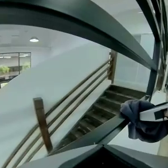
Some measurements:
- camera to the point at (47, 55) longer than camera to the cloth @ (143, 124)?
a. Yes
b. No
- a. Yes
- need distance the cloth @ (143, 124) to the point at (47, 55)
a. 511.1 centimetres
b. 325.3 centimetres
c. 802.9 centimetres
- c. 802.9 centimetres
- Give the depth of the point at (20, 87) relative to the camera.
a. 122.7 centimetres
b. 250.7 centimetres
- a. 122.7 centimetres
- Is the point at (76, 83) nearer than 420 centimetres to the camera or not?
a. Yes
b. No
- a. Yes
